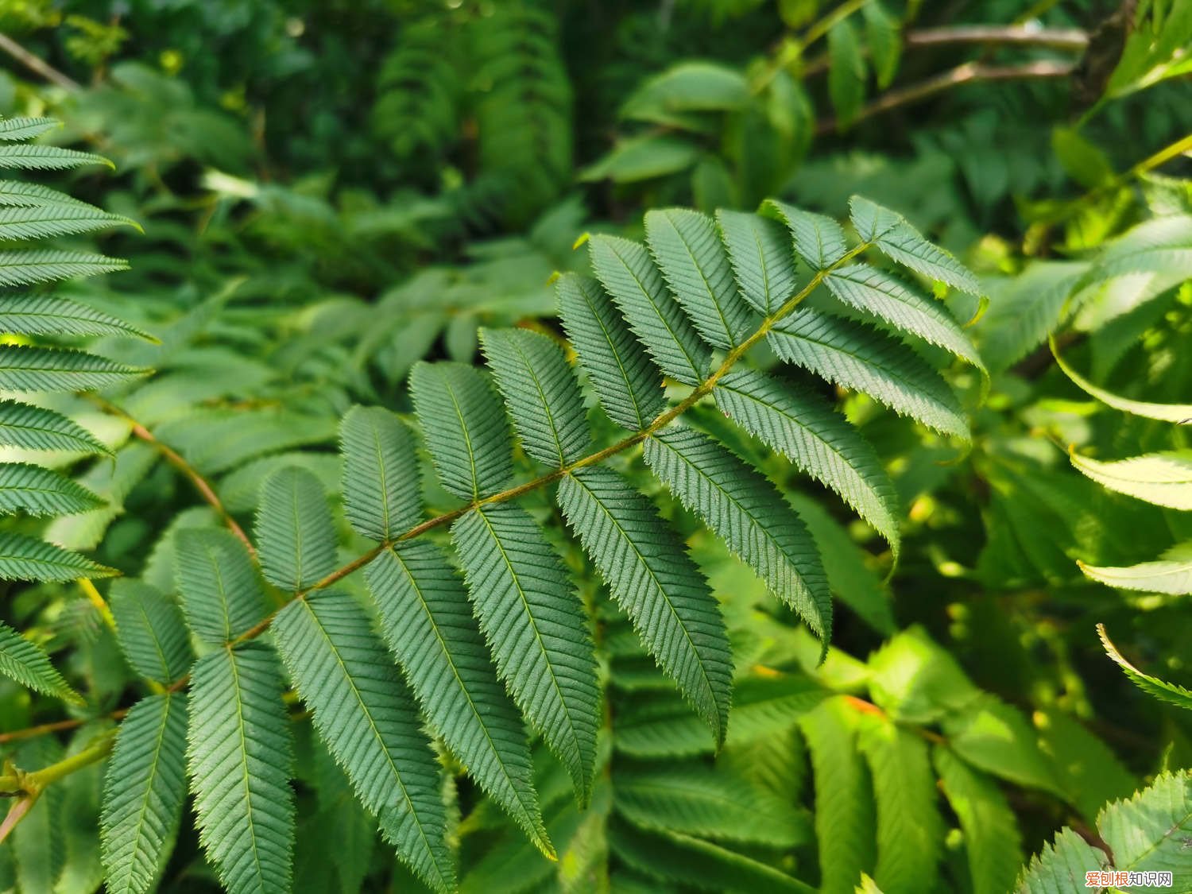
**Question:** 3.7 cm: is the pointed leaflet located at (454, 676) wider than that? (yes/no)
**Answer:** No.

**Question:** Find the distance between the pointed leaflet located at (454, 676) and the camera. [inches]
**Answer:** 8.1 in.

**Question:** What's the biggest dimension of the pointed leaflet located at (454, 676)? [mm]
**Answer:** 75 mm.

